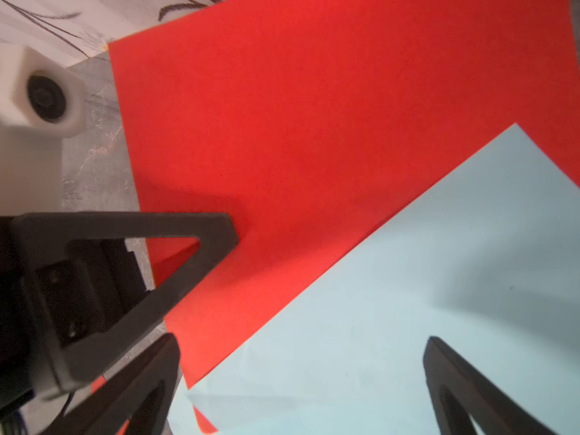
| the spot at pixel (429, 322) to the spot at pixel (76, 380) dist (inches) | 6 |
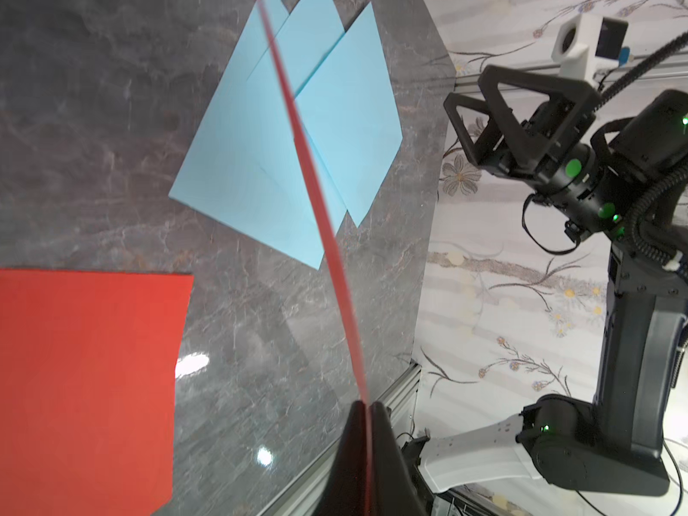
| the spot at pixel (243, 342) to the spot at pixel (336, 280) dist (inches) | 6 |
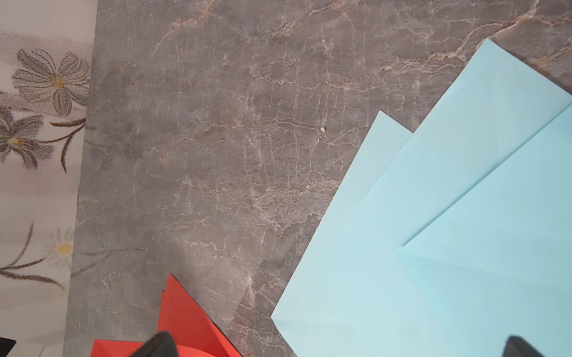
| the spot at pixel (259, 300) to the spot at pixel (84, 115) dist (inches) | 21 |
